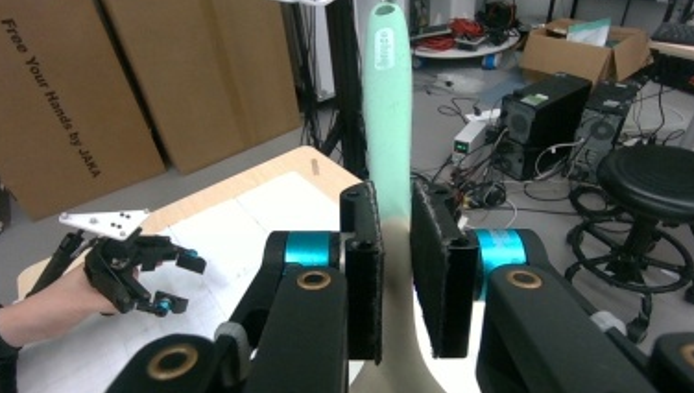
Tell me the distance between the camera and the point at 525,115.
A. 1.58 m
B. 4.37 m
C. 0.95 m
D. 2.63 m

A

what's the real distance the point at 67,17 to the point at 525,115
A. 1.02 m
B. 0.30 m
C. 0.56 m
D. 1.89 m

D

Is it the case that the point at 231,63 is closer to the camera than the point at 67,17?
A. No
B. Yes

A

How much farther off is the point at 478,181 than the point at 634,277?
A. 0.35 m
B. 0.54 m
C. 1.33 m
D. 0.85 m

B

